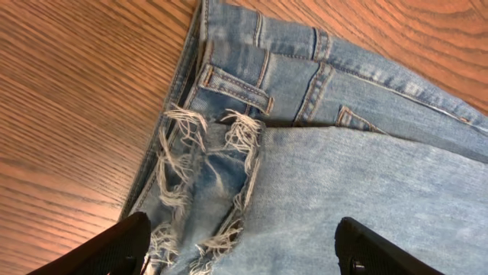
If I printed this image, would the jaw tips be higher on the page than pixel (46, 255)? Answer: yes
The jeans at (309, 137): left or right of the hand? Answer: right
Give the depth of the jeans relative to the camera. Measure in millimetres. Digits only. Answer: 201
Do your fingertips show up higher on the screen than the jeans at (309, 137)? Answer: no
